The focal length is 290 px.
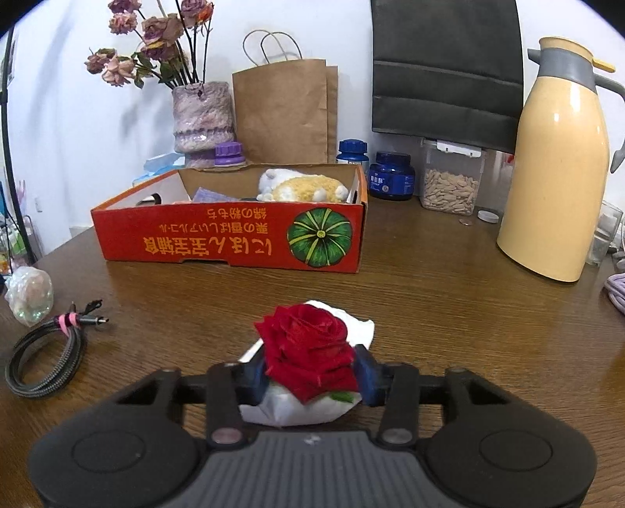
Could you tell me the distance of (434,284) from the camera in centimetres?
26.3

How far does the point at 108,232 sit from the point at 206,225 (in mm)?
146

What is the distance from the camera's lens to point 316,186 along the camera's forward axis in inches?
10.95

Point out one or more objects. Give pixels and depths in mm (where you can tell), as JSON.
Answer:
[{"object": "white cup", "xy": [297, 410], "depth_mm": 116}, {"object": "orange box", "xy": [234, 238], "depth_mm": 270}, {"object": "yellow jug", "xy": [555, 176]}, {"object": "brown paper bag", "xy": [285, 110], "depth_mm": 463}, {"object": "plush toy", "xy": [301, 186], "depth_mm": 277}, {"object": "red rose", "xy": [309, 348], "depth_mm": 116}]

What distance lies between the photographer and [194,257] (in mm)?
289

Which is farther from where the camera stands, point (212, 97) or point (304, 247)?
point (212, 97)

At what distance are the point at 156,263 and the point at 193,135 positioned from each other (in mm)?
329

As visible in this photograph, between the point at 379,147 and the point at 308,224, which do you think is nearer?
the point at 308,224

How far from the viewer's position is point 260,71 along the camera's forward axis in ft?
1.45

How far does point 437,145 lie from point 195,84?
0.45m

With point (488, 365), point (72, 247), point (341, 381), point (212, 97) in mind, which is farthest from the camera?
point (212, 97)

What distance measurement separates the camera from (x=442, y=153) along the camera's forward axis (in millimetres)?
404

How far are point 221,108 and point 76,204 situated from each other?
2.853ft

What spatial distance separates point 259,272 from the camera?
0.28 meters

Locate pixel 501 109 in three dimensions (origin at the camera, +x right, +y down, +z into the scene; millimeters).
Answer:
(294, -269, 323)

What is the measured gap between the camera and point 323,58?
0.45m

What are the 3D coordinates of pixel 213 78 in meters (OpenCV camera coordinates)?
(-0.232, -0.469, 0.519)

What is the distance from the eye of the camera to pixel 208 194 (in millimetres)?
401
